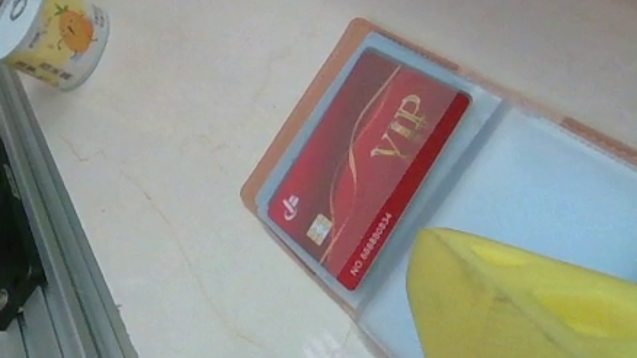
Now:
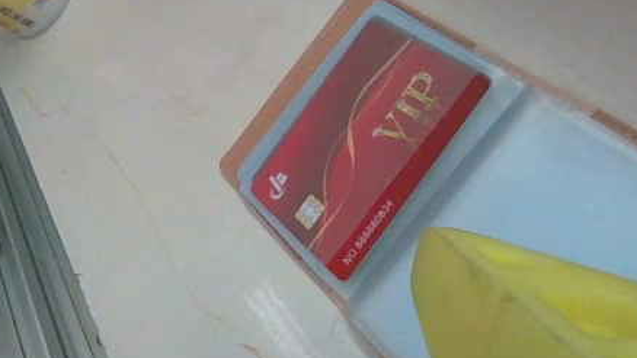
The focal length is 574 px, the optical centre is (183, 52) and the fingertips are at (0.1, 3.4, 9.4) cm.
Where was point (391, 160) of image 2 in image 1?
[388, 176]
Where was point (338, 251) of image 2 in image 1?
[346, 263]
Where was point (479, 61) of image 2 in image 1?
[460, 81]
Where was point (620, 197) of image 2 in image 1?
[588, 195]
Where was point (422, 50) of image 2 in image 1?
[410, 74]
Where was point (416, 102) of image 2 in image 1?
[407, 122]
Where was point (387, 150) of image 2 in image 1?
[384, 167]
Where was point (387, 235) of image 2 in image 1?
[388, 244]
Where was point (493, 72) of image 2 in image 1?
[473, 89]
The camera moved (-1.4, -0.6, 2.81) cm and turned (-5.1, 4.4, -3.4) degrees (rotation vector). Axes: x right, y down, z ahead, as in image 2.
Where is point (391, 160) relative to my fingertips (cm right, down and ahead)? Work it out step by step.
Match in image 1: (388, 176)
Lens distortion: small
With the camera's turn undone = (388, 176) rotated by (5.1, -4.4, 3.4) degrees = (331, 131)
Disparity in x = 331 − 391 = -60 px
Pixels from centre = 331 − 183 = 148 px
Depth = (focal length × move right − pixels from centre × move ahead) / disparity = (574 × (-1.4) − 148 × 2.81) / (-60) = (-803.6 − 415.88) / (-60) = -1219.48 / (-60) = 20.3 cm
Right of the camera = (x − centre x) × depth / focal length = (391 − 183) × 20.3 / 574 = 7.4 cm
Down from the camera = (y − centre y) × depth / focal length = (160 − 52) × 20.3 / 574 = 3.8 cm
From the fingertips = (right, down, depth) − fingertips = (7.4, 3.8, 20.3) − (0.1, 3.4, 9.4) = (7.3, 0.4, 10.9) cm
Between the fingers? no
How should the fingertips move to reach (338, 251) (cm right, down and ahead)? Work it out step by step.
Match in image 1: (346, 263)
Lens distortion: small
With the camera's turn undone = (346, 263) rotated by (5.1, -4.4, 3.4) degrees = (285, 211)
Disparity in x = 285 − 338 = -53 px
Pixels from centre = 285 − 183 = 102 px
Depth = (focal length × move right − pixels from centre × move ahead) / disparity = (574 × (-1.4) − 102 × 2.81) / (-53) = (-803.6 − 286.62) / (-53) = -1090.22 / (-53) = 20.6 cm
Right of the camera = (x − centre x) × depth / focal length = (338 − 183) × 20.6 / 574 = 5.6 cm
Down from the camera = (y − centre y) × depth / focal length = (251 − 52) × 20.6 / 574 = 7.1 cm
From the fingertips = (right, down, depth) − fingertips = (5.6, 7.1, 20.6) − (0.1, 3.4, 9.4) = (5.5, 3.7, 11.2) cm
Between the fingers? no
